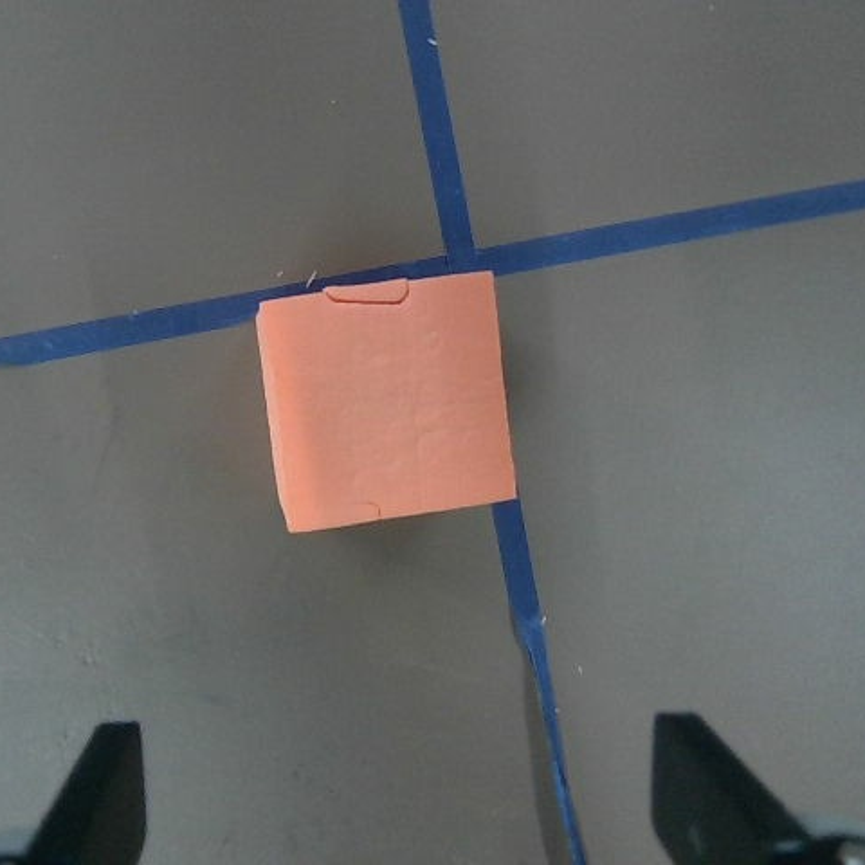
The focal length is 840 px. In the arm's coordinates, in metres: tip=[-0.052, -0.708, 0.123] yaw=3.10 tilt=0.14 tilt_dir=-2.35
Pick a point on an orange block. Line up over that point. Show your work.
Orange block: pixel (381, 370)
Spot straight below the gripper: (336, 611)
Error right in the picture: about 0.007 m
Error up in the picture: about 0.074 m
Picture right, in the arm's axes = (cos(yaw), sin(yaw)) = (cos(3.10), sin(3.10)) = (-0.999, 0.042)
Picture up, in the arm's axes = (-sin(yaw), cos(yaw)) = (-0.042, -0.999)
Move = error right * picture right + error up * picture up = 0.007 * (-0.999, 0.042) + 0.074 * (-0.042, -0.999) = (-0.010, -0.074) m
Goal = tip + move = (-0.052, -0.708) + (-0.010, -0.074) = (-0.062, -0.782) m
Distance to move = sqrt((-0.010)^2 + (-0.074)^2) = 0.075 m
Lined up already (within 0.02 m)? 0.075 >= 0.02, so no
